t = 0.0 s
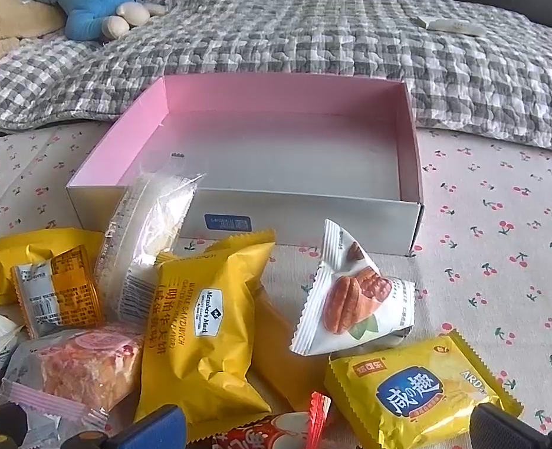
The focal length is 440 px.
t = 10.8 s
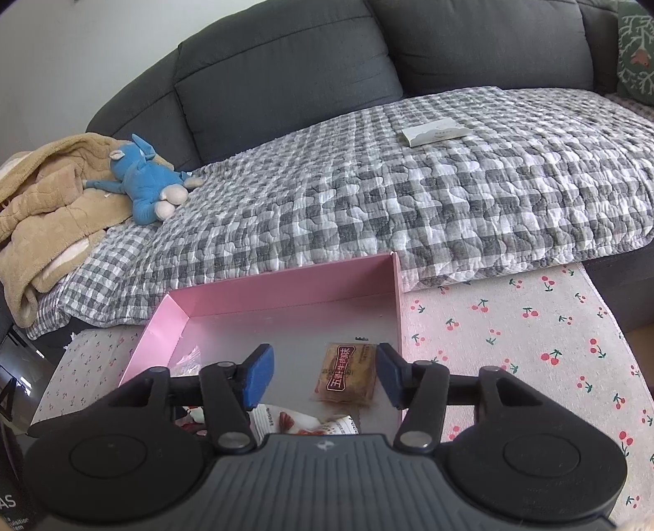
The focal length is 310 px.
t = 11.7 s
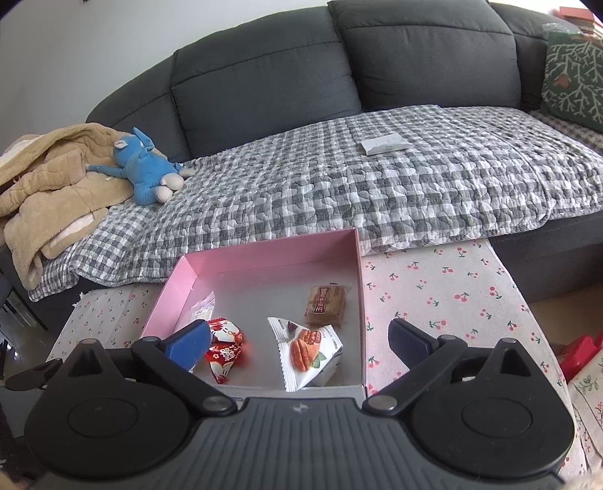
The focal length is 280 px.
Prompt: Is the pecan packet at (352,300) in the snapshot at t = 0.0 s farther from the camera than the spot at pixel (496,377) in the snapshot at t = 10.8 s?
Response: yes

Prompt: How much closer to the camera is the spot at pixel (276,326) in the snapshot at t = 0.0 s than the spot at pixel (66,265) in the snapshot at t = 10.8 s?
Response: 31.8 cm

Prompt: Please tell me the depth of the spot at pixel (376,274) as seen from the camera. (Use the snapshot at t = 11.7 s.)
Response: 33.3 cm

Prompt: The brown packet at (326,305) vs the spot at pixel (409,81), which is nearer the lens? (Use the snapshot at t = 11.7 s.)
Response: the brown packet at (326,305)

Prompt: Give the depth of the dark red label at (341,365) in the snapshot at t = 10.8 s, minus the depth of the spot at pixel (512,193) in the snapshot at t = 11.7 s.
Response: -10.0 cm

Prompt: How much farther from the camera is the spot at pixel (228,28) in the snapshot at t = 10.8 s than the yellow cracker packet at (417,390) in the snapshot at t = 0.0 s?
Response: 46.5 cm

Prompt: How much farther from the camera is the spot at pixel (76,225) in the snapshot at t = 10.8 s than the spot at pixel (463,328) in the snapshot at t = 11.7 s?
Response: 34.3 cm

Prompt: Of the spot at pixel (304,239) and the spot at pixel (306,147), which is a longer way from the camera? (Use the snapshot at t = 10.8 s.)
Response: the spot at pixel (306,147)

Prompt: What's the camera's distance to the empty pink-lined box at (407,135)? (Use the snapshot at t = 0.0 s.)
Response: 34.9 cm

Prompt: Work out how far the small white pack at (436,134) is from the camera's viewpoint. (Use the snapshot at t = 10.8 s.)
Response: 30.9 cm

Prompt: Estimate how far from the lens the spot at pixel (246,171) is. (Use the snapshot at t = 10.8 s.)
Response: 57.5 cm

